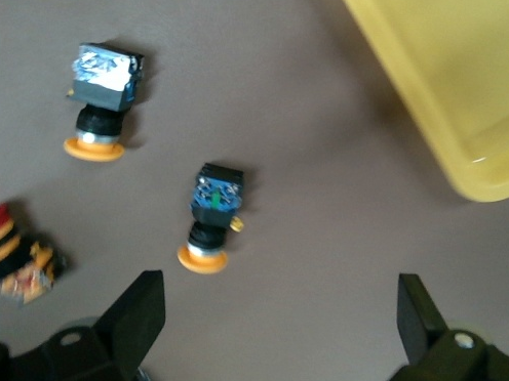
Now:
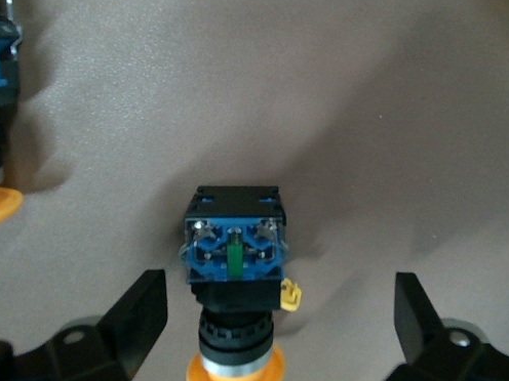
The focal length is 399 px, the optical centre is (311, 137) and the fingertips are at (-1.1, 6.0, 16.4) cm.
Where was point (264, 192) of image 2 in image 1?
[236, 172]
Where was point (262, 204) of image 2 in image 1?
[233, 178]
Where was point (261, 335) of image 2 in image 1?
[218, 239]
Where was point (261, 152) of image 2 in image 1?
[239, 153]
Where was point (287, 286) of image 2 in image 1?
[237, 220]
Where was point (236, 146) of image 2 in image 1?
[228, 148]
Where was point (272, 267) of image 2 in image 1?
[232, 208]
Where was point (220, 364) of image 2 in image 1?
[196, 247]
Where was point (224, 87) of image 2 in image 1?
[229, 119]
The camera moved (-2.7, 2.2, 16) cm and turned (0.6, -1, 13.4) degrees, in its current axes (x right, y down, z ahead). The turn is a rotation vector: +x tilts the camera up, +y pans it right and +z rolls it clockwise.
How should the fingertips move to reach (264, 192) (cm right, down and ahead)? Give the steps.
Match in image 1: (236, 172)
Lens distortion: small, but the point shifts too little to triangulate reliably
Depth ≈ 15.4 cm
Right of the camera = (x - centre x) * depth / focal length = (264 - 311) * 15.4 / 399 = -1.8 cm
Down from the camera = (y - centre y) * depth / focal length = (192 - 137) * 15.4 / 399 = 2.1 cm
Offset = (right, down, depth) - fingertips = (-1.8, 2.1, 15.4) - (-1.1, 6.0, 16.4) = (-0.7, -3.9, -1.0) cm
Would the fingertips close on that exact spot? no
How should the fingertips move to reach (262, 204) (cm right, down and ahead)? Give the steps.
Match in image 1: (233, 178)
Lens distortion: small
With the camera's turn undone = (233, 178) rotated by (-0.6, 1, -13.4) degrees = (252, 198)
Shift in x = 252 - 262 = -10 px
Pixels from centre = 252 - 311 = -59 px
Depth = (focal length * move right - pixels from centre * move ahead) / shift = (399 * (-2.7) - (-59) * 16) / (-10) = (-1077.3 - (-944)) / (-10) = -133.3 / (-10) = 13.3 cm
Right of the camera = (x - centre x) * depth / focal length = (262 - 311) * 13.3 / 399 = -1.6 cm
Down from the camera = (y - centre y) * depth / focal length = (204 - 137) * 13.3 / 399 = 2.2 cm
Offset = (right, down, depth) - fingertips = (-1.6, 2.2, 13.3) - (-1.1, 6.0, 16.4) = (-0.5, -3.8, -3.1) cm
Would the fingertips close on that exact spot? no
